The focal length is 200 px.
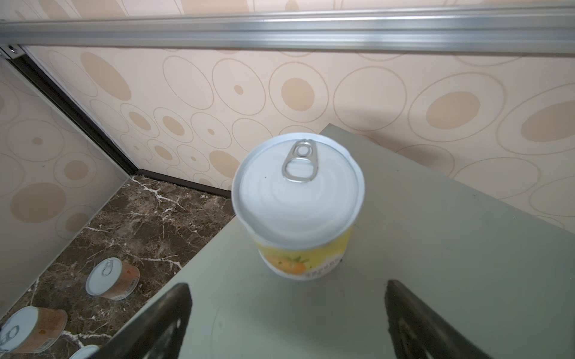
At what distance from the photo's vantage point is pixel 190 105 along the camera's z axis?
0.439 meters

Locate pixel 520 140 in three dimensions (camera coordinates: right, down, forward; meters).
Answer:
(0.323, -0.048, 0.278)

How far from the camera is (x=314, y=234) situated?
9.9cm

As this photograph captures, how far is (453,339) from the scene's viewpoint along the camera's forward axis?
6.0 cm

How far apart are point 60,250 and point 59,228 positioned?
70 millimetres

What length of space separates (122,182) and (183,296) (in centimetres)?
88.3

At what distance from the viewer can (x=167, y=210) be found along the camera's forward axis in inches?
24.20

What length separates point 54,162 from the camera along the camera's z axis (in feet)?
1.874

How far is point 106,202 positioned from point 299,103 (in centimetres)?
78.4

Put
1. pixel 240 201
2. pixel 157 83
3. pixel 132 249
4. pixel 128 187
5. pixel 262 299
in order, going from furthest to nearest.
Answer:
pixel 128 187 > pixel 132 249 > pixel 157 83 > pixel 262 299 > pixel 240 201

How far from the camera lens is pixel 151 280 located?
498 mm

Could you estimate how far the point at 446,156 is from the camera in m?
0.333

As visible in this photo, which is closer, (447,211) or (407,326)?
(407,326)

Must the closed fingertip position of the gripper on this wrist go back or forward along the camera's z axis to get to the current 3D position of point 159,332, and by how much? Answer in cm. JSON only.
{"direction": "back", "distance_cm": 2.1}

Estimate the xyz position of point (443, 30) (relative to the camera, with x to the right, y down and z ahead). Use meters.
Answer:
(0.156, -0.138, 0.201)

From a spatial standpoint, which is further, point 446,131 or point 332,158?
point 446,131

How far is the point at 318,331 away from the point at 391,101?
11.50 inches

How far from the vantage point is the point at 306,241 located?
0.320ft

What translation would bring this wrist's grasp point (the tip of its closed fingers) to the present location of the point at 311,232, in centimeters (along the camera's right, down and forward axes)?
(1.3, -2.5, 0.6)

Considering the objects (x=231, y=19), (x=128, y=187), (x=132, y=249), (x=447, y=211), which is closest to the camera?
(x=447, y=211)

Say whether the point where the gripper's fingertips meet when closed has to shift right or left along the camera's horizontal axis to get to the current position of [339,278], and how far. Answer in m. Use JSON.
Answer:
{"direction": "right", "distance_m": 0.038}

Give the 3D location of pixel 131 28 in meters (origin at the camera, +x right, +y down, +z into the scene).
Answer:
(-0.235, -0.210, 0.303)

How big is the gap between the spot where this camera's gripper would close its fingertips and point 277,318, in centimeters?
5.2

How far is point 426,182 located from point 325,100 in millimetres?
203

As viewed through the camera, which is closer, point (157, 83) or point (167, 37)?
point (167, 37)

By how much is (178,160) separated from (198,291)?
580mm

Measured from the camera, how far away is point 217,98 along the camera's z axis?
1.317 ft
